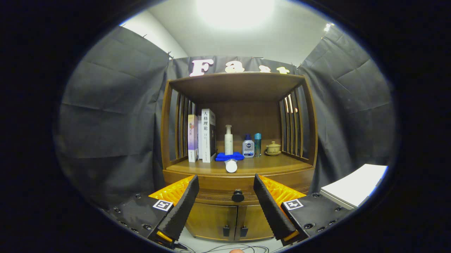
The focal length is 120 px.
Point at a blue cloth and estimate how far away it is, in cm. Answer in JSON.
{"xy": [221, 157], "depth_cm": 50.2}
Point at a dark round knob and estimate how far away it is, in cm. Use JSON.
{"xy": [237, 197], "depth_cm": 28.3}
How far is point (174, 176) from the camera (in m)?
0.33
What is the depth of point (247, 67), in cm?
127.2
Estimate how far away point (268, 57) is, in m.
1.79
